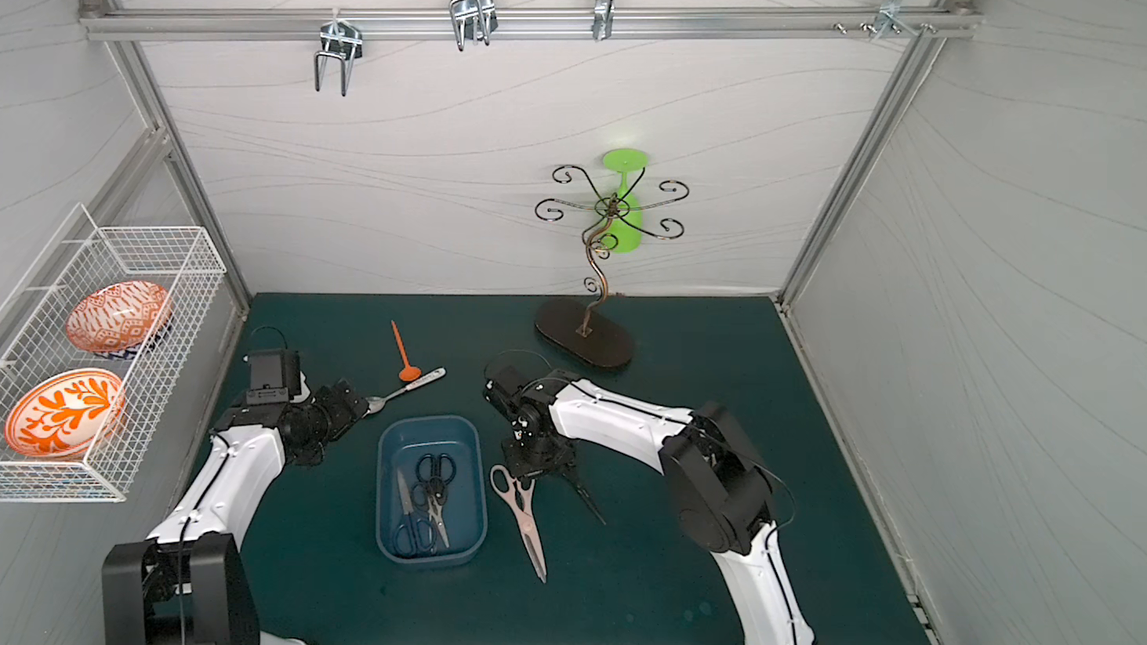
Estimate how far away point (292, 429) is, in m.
0.655
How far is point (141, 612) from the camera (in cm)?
43.0
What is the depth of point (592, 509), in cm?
93.2
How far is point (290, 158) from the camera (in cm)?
100.9
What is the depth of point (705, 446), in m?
0.620
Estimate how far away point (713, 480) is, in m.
0.561
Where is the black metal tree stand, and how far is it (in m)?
(585, 332), 1.150 m
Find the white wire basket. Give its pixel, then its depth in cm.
(64, 398), 64.7 cm
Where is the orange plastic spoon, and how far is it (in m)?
(411, 372), 1.100 m
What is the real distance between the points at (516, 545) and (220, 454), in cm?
49.3
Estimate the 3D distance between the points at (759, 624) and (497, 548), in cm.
38.7
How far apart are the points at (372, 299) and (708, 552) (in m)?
0.863
